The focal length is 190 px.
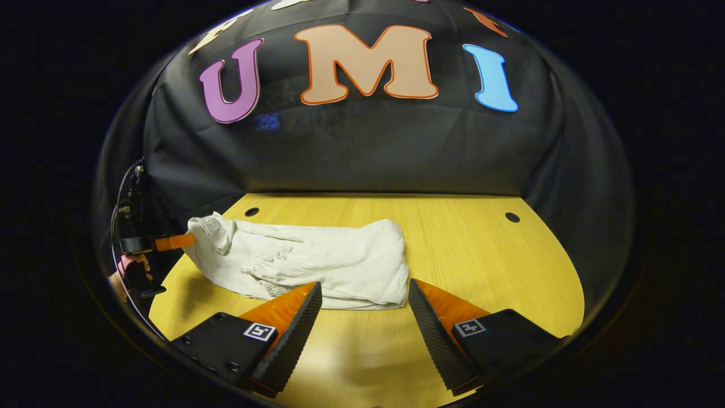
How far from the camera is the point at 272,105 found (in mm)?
400

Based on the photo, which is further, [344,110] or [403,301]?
[344,110]

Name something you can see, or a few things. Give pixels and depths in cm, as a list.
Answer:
- yellow tabletop (481,267): 31.1 cm
- trousers (317,263): 31.8 cm

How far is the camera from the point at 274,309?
0.09 meters

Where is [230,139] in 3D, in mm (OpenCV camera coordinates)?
(-471, -278, 474)

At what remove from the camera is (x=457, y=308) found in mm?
91

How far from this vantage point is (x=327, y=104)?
1.338 ft

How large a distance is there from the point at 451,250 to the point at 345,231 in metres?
0.25

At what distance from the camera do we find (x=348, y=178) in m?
0.58

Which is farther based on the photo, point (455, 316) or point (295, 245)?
point (295, 245)

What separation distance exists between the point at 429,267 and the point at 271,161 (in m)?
0.59

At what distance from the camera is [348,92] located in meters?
0.38

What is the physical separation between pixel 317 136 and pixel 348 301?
1.568 feet

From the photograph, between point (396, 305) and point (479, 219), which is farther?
point (479, 219)

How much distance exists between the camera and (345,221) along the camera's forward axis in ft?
1.66

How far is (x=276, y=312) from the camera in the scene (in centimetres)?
9.1

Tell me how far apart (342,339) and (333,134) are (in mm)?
543

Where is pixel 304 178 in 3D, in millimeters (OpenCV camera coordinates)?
(-202, -116, 592)
